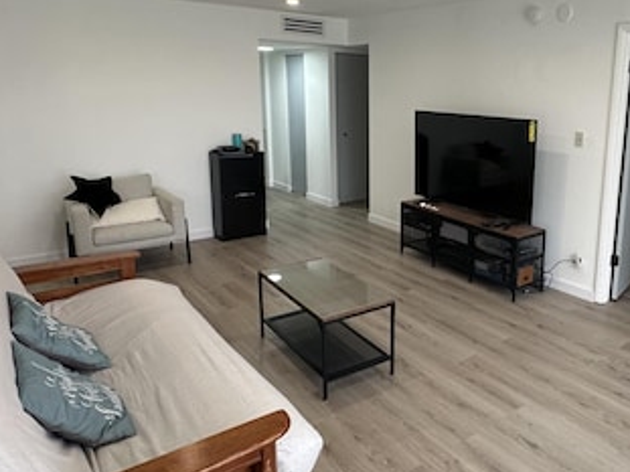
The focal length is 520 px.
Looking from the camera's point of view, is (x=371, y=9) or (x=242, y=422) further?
(x=371, y=9)

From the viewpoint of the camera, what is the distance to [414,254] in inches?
189

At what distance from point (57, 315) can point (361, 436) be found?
1.56 metres

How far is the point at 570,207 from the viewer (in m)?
3.56

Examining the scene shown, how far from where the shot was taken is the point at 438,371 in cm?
288

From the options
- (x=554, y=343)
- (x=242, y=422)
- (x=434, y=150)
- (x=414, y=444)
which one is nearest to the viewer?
(x=242, y=422)

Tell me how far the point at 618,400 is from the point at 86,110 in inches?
186

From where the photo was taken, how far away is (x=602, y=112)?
10.4 ft

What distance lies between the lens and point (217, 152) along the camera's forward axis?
5.40m

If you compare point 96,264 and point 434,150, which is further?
point 434,150

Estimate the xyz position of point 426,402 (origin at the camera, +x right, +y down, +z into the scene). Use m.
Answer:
(0.59, 0.83, 2.64)

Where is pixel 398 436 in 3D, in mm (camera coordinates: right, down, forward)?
(409, 904, 2420)

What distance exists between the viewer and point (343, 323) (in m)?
3.33

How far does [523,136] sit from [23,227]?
4212 millimetres

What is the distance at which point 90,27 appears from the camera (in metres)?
4.86

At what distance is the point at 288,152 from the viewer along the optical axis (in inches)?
293

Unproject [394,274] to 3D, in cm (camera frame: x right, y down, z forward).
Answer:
(70, 31, 430)

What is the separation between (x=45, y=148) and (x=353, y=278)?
311cm

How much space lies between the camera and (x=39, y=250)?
5162 mm

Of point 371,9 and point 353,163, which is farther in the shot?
point 353,163

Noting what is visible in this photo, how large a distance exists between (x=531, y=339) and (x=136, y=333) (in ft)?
7.20

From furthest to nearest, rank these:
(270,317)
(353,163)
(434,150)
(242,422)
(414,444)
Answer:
1. (353,163)
2. (434,150)
3. (270,317)
4. (414,444)
5. (242,422)

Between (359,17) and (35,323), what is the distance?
445cm
